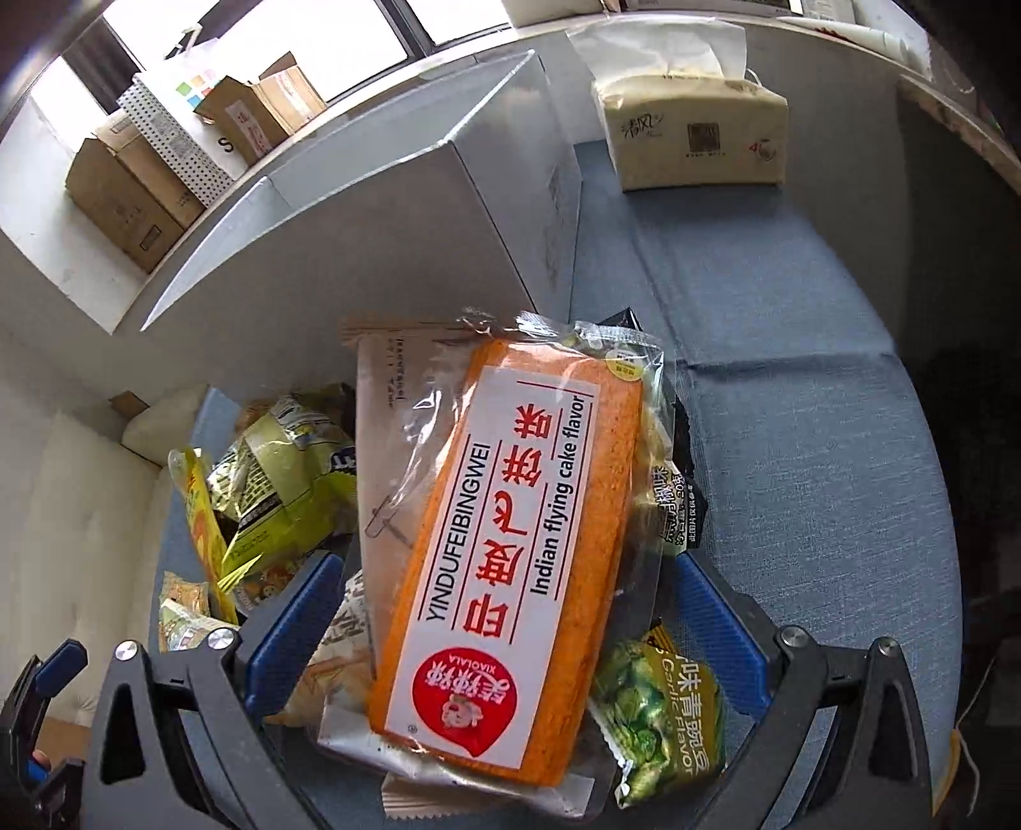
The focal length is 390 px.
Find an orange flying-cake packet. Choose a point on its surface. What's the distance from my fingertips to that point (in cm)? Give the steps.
Where the fingertips would meet: pixel (506, 550), depth ≈ 12.9 cm
Orange flying-cake packet: pixel (487, 658), depth ≈ 8.2 cm
Ahead = object depth - fingertip depth = 8.2 - 12.9 = -4.7 cm
Right of the fingertips ≈ -0.5 cm
Down from the fingertips ≈ 1.4 cm
Distance = √(ahead² + right² + down²) = √((-4.7)² + (-0.5)² + 1.4²) = 4.9 cm
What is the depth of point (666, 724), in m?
0.08
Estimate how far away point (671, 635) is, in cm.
11.8
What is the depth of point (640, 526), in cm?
11.4
